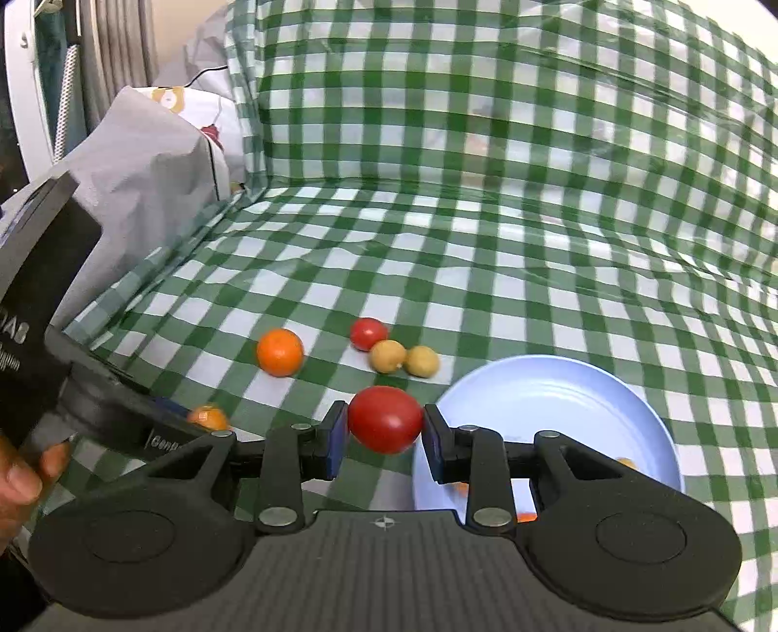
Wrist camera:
[request] Suppose the yellow fruit at pixel (387, 354) and the red tomato at pixel (384, 417) were aligned directly in front of the lens, one behind the other. Which would hide the other, the red tomato at pixel (384, 417) or the yellow fruit at pixel (387, 354)?
[reply] The red tomato.
[request] Moving at the same steady speed straight from the camera, which could the gripper reach last, the red tomato at pixel (384, 417) or the yellow fruit at pixel (387, 354)?
[reply] The yellow fruit.
